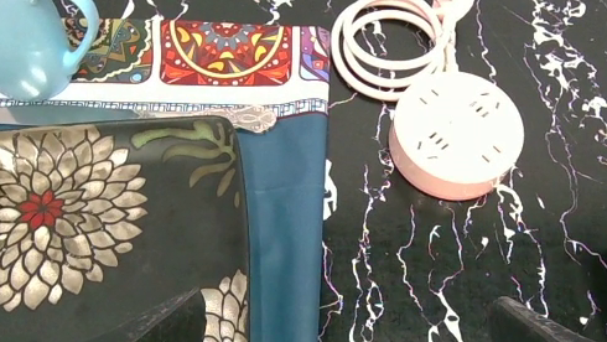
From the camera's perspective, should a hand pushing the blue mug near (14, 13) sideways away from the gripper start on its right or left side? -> right
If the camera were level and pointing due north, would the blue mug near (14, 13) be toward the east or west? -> west
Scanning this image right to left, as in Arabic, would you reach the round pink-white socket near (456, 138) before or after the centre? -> before
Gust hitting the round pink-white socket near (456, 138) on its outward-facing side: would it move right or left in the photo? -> left
